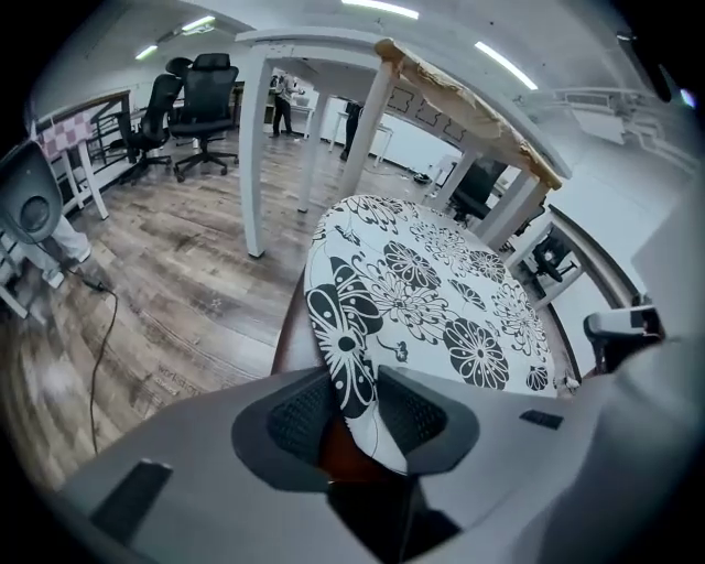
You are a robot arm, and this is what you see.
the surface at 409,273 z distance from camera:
0.165 m.
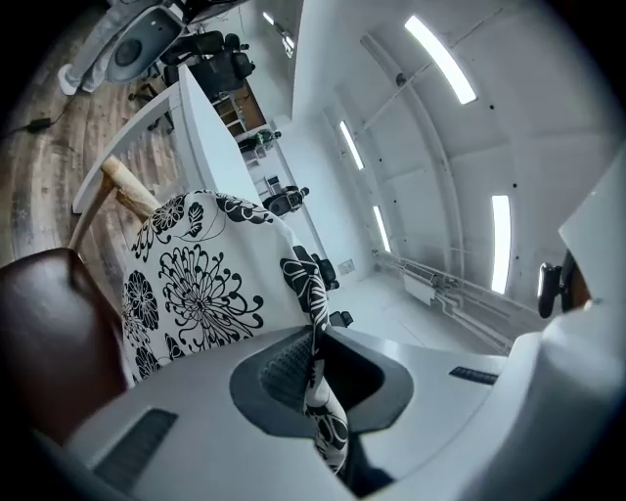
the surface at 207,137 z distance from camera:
0.288 m.
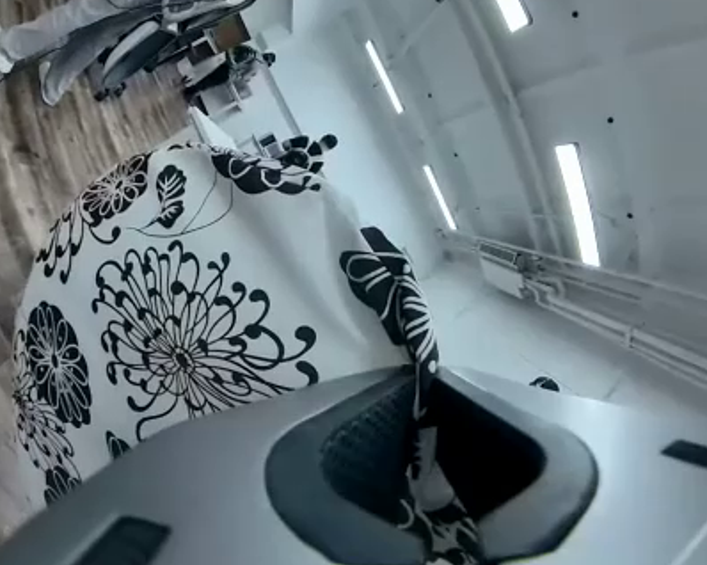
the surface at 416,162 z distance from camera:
4.860 m.
